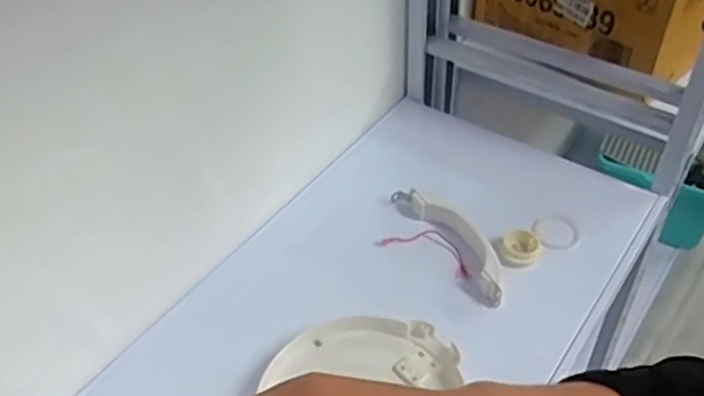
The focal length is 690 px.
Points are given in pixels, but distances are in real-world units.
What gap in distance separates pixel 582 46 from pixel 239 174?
0.566m

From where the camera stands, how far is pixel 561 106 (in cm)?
104.7

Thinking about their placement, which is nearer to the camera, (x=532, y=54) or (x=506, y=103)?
(x=532, y=54)

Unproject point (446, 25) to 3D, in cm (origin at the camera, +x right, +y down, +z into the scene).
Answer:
(14.4, -26.1, 104.7)

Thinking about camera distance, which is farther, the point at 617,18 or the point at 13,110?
the point at 617,18

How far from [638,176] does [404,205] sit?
1.202ft

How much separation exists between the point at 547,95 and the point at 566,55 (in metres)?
0.077

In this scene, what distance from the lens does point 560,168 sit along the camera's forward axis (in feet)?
3.121

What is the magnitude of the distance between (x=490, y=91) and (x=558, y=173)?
0.746 ft

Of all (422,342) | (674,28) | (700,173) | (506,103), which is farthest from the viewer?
(700,173)

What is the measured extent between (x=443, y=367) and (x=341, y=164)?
331 mm

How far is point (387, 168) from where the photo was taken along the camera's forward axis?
98.1 centimetres

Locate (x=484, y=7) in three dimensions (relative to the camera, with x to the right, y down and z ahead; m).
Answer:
(0.227, -0.326, 1.186)

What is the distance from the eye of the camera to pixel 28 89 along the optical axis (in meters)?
0.775

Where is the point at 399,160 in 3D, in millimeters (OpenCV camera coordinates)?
(67, -53, 990)

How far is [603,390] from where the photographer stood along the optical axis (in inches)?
13.38

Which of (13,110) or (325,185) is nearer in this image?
(13,110)

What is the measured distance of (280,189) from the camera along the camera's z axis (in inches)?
35.21

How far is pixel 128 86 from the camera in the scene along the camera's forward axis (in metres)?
0.787

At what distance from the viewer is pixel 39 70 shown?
775 mm

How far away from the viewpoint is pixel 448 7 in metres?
1.039

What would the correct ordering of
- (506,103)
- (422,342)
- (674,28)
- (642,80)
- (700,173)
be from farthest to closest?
(700,173), (506,103), (674,28), (642,80), (422,342)

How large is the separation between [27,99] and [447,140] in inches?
22.20
